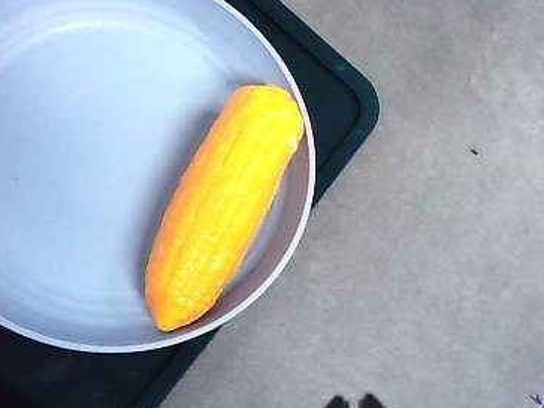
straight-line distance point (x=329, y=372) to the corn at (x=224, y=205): 11.9 cm
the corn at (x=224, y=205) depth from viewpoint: 34.6 cm
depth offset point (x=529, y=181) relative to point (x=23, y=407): 9.3 cm
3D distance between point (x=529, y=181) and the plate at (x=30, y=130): 30.6 cm
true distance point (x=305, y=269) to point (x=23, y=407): 16.3 cm
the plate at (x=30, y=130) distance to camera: 38.2 cm
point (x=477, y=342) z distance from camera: 41.0 cm
